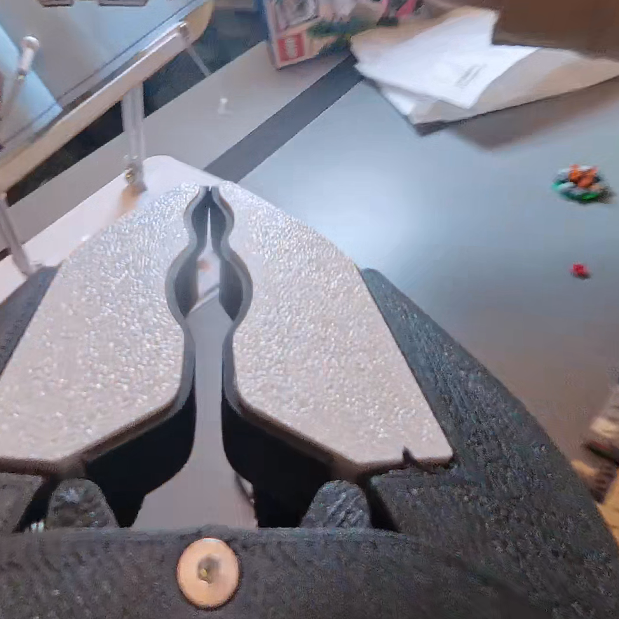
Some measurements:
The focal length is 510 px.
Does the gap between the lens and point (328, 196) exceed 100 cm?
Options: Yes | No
No
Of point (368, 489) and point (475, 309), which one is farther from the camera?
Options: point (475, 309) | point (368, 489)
point (475, 309)
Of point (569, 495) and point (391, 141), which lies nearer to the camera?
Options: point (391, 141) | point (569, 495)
point (569, 495)
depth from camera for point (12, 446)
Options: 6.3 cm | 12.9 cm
6.3 cm
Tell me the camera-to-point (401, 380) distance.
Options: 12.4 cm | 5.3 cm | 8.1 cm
8.1 cm
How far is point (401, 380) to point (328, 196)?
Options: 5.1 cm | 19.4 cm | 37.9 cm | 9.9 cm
37.9 cm
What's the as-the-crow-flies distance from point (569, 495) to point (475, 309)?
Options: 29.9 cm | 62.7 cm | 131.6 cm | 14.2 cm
29.9 cm
